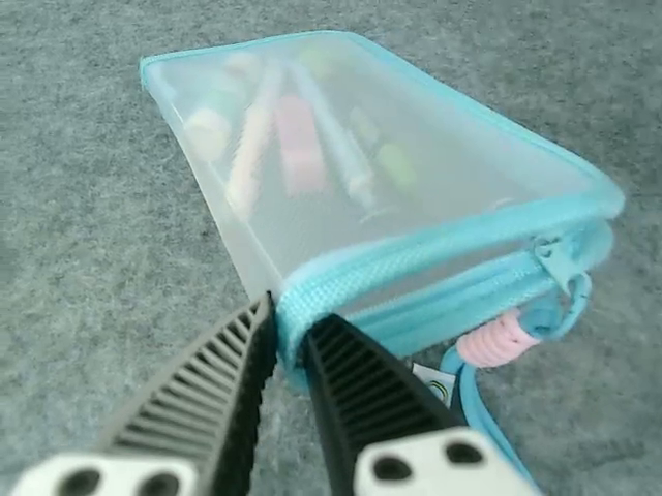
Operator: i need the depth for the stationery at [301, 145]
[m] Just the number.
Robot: 0.205
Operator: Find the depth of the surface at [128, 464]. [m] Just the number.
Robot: 0.073
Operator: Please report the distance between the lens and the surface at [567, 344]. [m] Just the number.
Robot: 0.201
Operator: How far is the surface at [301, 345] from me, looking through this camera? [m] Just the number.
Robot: 0.115
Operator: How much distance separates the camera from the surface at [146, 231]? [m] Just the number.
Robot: 0.217
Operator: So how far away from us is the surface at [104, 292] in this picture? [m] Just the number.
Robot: 0.202
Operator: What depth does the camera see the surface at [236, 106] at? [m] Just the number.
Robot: 0.220
